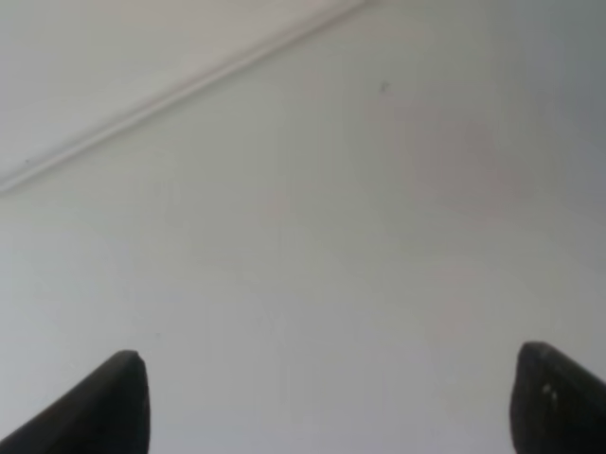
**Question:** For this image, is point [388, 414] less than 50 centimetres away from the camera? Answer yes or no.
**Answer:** Yes

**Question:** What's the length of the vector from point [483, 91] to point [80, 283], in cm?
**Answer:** 19

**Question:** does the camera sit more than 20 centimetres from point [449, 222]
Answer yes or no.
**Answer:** Yes

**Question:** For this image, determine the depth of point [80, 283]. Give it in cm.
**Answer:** 24

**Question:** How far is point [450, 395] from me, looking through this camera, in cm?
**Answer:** 27

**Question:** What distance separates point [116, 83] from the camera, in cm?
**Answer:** 24

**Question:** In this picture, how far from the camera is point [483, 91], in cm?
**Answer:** 26

